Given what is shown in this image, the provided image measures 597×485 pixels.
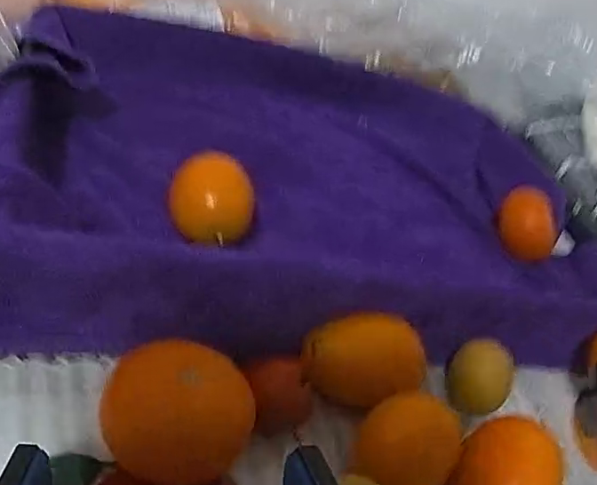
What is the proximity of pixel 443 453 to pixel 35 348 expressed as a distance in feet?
0.40

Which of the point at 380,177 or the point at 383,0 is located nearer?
the point at 380,177

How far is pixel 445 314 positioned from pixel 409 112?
213 millimetres

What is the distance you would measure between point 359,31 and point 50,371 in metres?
0.31

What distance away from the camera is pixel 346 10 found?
36.6 centimetres

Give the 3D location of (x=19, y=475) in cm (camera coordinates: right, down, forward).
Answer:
(-5.1, 4.4, 8.6)

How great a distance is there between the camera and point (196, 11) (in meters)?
0.32

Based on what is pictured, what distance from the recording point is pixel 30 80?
18.9 cm

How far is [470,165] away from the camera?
35.1cm

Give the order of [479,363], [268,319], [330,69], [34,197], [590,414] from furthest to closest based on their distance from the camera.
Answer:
[330,69] > [590,414] > [479,363] > [268,319] > [34,197]

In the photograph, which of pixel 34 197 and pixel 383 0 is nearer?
pixel 34 197

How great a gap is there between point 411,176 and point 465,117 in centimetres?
9.9

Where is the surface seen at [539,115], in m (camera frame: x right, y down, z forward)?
(0.227, -0.121, 0.463)

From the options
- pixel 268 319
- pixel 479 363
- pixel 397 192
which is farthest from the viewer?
pixel 397 192

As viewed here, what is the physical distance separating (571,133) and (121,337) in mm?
460

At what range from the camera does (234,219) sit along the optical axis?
0.632 ft

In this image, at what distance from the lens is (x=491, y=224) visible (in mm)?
315

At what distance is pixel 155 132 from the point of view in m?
0.25

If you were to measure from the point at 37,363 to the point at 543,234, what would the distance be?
0.26m

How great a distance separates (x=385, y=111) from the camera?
1.194 feet

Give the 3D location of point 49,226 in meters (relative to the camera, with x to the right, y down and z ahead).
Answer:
(-0.069, -0.006, 0.142)

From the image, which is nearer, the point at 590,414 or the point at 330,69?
the point at 590,414

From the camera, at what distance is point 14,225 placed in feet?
0.42
